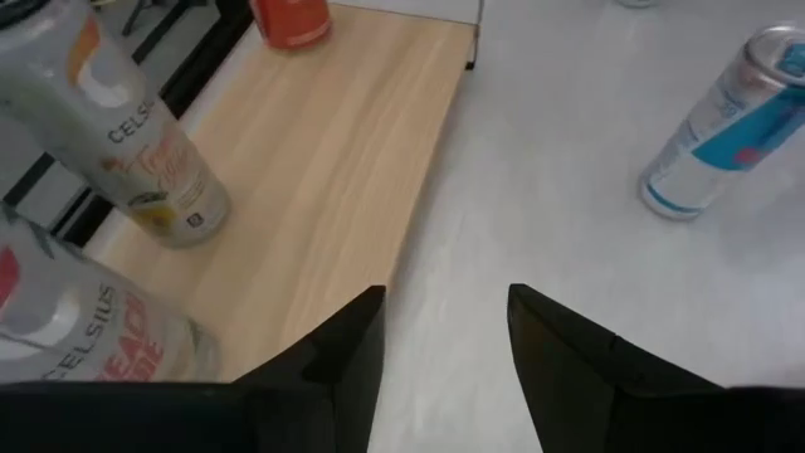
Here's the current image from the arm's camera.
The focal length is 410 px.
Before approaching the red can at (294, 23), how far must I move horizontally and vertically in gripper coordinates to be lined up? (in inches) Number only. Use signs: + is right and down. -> -4.0, -4.0
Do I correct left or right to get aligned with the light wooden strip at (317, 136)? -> left
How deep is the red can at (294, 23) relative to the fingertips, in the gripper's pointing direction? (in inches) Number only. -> 10.8
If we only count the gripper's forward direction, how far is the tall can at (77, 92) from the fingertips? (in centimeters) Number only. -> 7.9
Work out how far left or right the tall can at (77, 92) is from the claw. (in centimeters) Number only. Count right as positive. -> -14.6
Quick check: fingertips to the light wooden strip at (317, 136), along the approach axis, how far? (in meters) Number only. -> 0.224
